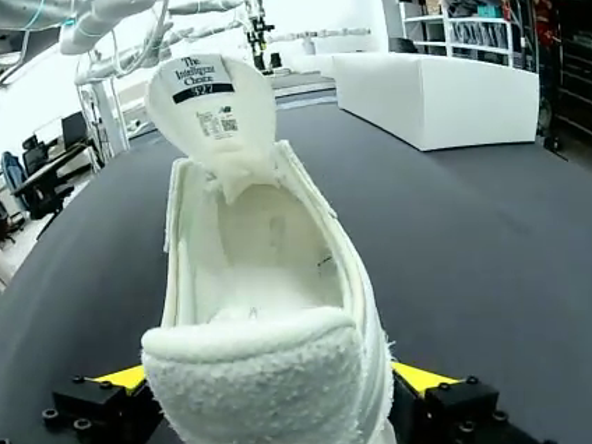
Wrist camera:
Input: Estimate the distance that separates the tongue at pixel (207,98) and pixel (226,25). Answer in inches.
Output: 90.9 in
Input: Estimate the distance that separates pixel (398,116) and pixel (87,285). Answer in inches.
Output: 19.4 in
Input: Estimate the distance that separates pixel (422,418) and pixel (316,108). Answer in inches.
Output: 30.1 in
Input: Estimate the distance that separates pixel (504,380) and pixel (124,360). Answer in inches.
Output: 10.0 in
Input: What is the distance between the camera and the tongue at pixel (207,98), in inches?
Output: 5.8 in
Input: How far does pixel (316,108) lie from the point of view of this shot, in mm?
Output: 739 mm
